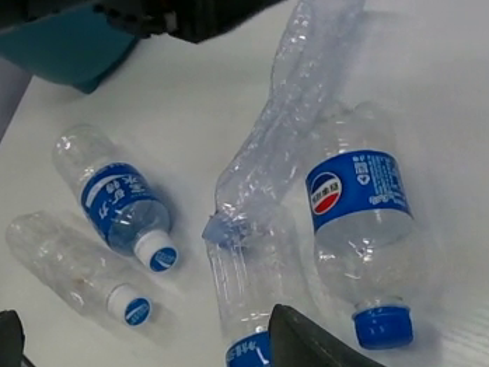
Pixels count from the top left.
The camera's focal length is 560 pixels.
From the fingertips, how far forward (along the gripper axis) is the label at (x=356, y=181)?
=> 15.4 centimeters
How far ahead of your fingertips is the labelled bottle at (x=369, y=248), counting only the way the gripper faces?
=> 11.6 centimeters
tcp to the blue cap at (x=384, y=325) along the approach axis, how far
=> 7.8 centimeters
